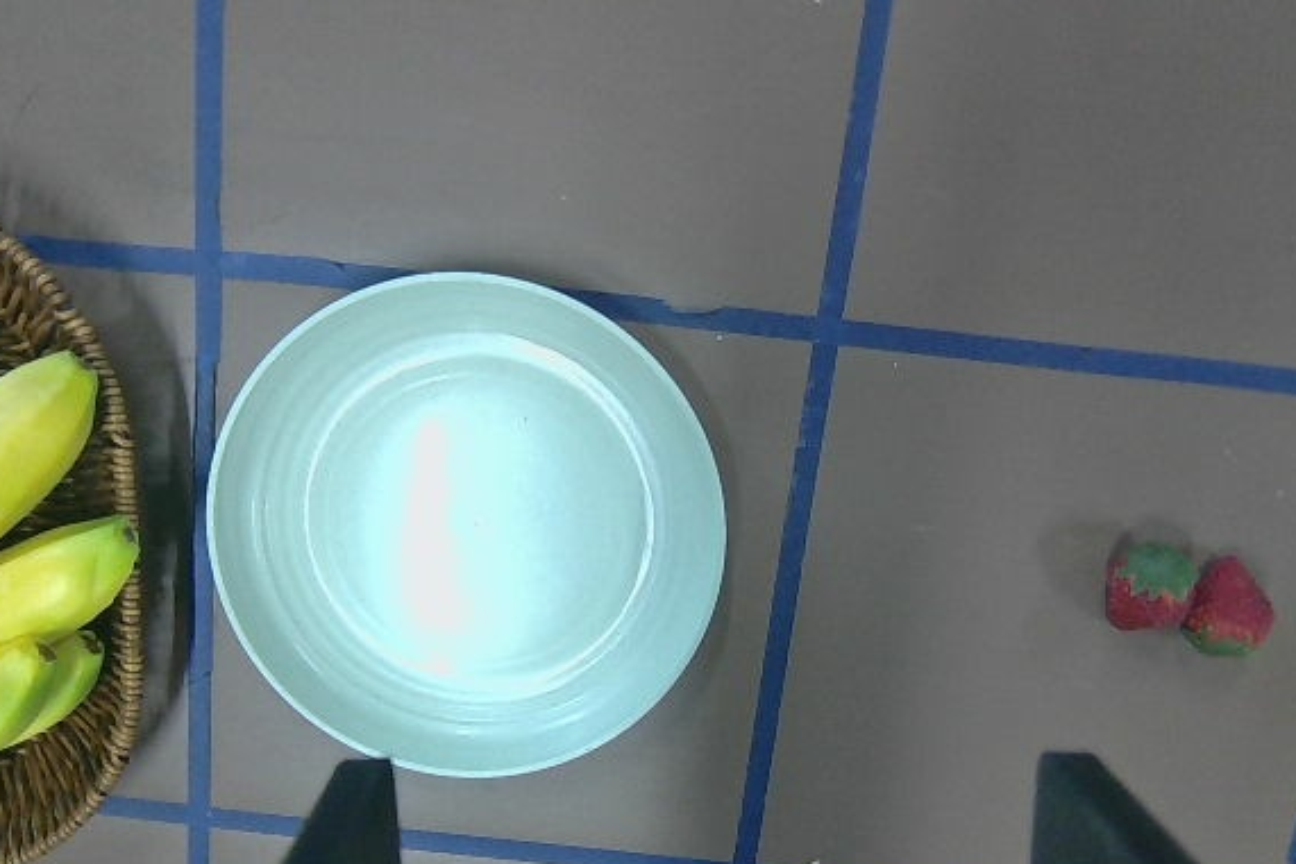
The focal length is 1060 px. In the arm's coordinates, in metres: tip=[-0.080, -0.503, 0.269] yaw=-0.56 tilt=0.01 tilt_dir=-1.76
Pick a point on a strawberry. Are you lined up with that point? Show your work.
Strawberry: at (1233, 615)
Where the gripper would land: (679, 480)
Offset right in the picture ≈ 0.213 m
Offset up in the picture ≈ -0.055 m
Picture right, in the arm's axes = (cos(yaw), sin(yaw)) = (cos(-0.56), sin(-0.56)) = (0.847, -0.531)
Picture up, in the arm's axes = (-sin(yaw), cos(yaw)) = (0.531, 0.847)
Move = offset right × picture right + offset up × picture up = 0.213 × (0.847, -0.531) + (-0.055) × (0.531, 0.847) = (0.151, -0.160) m
Target = tip + move = (-0.080, -0.503) + (0.151, -0.160) = (0.071, -0.663) m
Length of the move = √(0.151² + (-0.160)²) = 0.220 m
Lined up (within 0.02 m)? 0.220 ≥ 0.02, so no
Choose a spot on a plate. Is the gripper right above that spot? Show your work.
Plate: at (466, 509)
Where the gripper would land: (679, 480)
Offset right in the picture ≈ -0.085 m
Offset up in the picture ≈ -0.012 m
Picture right, in the arm's axes = (cos(yaw), sin(yaw)) = (cos(-0.56), sin(-0.56)) = (0.847, -0.531)
Picture up, in the arm's axes = (-sin(yaw), cos(yaw)) = (0.531, 0.847)
Move = offset right × picture right + offset up × picture up = -0.085 × (0.847, -0.531) + (-0.012) × (0.531, 0.847) = (-0.078, 0.035) m
Target = tip + move = (-0.080, -0.503) + (-0.078, 0.035) = (-0.158, -0.468) m
Length of the move = √((-0.078)² + 0.035²) = 0.085 m
Lined up (within 0.02 m)? 0.085 ≥ 0.02, so no
